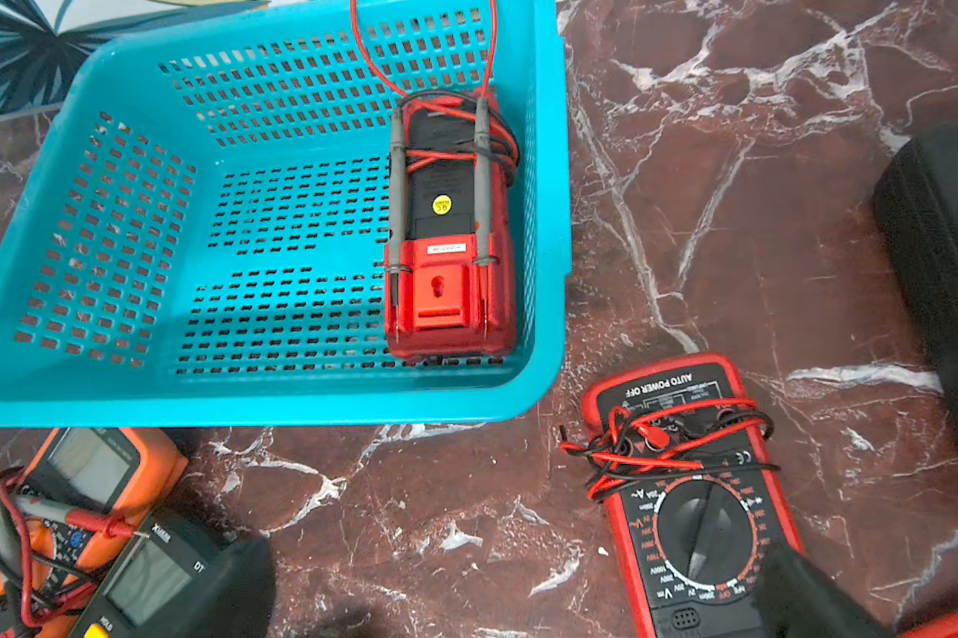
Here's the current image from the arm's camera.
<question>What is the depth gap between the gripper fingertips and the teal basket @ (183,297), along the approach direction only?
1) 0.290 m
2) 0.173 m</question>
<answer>1</answer>
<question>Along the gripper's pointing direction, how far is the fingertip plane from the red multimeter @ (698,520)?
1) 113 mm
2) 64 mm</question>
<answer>1</answer>
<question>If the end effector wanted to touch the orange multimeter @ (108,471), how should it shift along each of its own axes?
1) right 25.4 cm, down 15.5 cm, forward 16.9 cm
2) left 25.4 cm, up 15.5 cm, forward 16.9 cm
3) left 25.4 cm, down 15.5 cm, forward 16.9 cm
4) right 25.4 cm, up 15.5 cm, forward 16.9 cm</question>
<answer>3</answer>
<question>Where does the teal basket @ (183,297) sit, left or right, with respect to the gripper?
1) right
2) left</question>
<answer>2</answer>
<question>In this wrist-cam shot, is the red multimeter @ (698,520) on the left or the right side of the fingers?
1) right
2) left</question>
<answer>1</answer>
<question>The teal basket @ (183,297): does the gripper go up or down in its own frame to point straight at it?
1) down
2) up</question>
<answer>1</answer>
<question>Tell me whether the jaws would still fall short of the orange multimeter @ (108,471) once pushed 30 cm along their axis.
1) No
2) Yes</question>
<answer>1</answer>
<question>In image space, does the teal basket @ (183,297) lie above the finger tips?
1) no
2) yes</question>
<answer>2</answer>
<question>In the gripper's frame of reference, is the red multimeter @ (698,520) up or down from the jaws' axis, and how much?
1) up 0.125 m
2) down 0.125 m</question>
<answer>2</answer>
